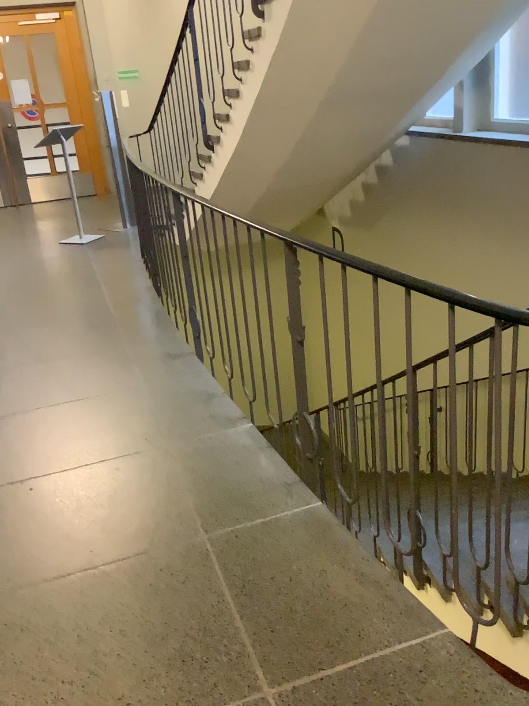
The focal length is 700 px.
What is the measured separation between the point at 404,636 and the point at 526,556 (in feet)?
1.53

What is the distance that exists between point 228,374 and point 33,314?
210cm

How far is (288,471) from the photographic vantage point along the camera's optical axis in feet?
8.75

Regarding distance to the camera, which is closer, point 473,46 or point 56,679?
point 56,679

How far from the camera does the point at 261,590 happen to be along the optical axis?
2040mm

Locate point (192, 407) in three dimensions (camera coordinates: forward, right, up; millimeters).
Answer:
(3215, -329, -249)

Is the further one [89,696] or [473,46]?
[473,46]

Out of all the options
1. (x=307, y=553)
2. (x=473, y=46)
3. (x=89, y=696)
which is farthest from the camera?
(x=473, y=46)

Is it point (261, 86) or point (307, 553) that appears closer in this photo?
point (307, 553)

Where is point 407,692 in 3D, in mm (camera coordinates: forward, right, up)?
(1664, 336, -799)

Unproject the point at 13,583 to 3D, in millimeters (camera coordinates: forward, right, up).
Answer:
(2180, -767, -703)

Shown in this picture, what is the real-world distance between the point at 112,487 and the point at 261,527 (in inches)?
25.3

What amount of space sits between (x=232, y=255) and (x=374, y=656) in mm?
1676

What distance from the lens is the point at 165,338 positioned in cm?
411

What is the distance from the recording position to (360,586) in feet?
6.60

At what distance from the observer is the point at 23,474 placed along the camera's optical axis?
2803 mm

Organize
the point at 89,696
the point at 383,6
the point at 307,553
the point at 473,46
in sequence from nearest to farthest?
the point at 89,696, the point at 307,553, the point at 383,6, the point at 473,46

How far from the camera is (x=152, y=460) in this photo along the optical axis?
2795mm

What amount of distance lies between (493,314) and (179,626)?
1.18 metres

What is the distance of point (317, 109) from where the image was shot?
4.51 meters

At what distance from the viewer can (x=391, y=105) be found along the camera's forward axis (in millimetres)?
4661

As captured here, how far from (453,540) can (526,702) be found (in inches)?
30.4

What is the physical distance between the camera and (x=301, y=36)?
149 inches
